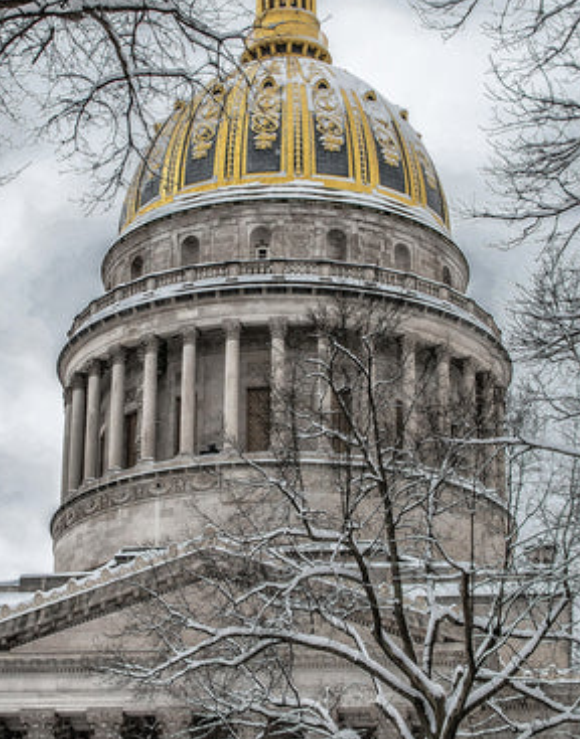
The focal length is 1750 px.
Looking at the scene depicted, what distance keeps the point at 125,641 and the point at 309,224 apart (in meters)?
25.3

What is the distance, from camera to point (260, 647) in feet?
88.7

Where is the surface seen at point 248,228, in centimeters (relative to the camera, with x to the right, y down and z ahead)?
(-162, -550, 6837)

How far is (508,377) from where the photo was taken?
69849 mm

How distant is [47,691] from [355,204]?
27.6m

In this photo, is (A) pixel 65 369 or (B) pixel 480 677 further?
(A) pixel 65 369

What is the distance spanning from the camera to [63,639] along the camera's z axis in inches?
1889

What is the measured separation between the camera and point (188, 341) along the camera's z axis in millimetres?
65051

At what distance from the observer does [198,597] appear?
156ft

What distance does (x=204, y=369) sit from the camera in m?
66.0

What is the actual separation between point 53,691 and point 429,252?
96.0 ft

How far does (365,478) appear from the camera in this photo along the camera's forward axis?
2660 cm

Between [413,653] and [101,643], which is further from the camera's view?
[101,643]

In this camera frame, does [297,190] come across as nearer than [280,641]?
No

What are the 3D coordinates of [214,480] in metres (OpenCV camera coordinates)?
(-2.61, 3.83, 60.25)

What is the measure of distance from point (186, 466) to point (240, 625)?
32995mm

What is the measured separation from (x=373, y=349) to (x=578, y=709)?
8267 millimetres

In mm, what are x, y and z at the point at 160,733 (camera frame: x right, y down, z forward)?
(-3614, 10156, 48239)

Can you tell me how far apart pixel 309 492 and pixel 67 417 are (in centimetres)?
1389

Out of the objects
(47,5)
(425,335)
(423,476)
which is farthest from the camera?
(425,335)

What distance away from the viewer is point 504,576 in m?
21.8

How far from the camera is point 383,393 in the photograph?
43.5 metres

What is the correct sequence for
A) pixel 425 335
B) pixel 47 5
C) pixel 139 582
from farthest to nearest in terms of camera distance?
pixel 425 335 → pixel 139 582 → pixel 47 5
